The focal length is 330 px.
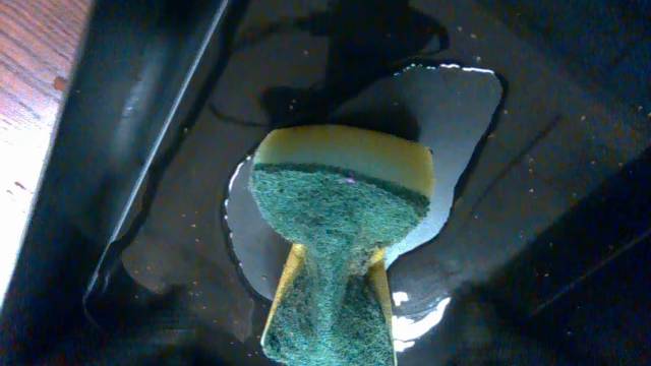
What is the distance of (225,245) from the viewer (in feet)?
0.476

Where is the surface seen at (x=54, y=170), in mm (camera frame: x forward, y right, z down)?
(90, -75, -4)

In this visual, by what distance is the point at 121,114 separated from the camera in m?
0.105

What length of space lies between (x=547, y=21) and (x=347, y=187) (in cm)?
8.0

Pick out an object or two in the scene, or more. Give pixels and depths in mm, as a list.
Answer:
- yellow-and-green sponge (341, 193): 91 mm

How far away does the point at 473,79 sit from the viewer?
10.8 cm

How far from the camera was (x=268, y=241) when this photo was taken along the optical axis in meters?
0.142

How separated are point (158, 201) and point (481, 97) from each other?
13.2 centimetres

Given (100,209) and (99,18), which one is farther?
(100,209)

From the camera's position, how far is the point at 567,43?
0.101 metres

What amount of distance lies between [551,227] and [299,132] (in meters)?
0.103

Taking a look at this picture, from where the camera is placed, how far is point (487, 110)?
112mm

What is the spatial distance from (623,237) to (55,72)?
0.223 meters

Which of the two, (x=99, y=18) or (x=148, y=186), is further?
(x=148, y=186)

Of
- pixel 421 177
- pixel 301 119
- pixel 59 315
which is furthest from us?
pixel 59 315

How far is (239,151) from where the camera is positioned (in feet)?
0.416

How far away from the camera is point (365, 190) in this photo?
0.089 meters

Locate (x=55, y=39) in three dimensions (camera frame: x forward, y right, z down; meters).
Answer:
(0.117, -0.097, -0.052)
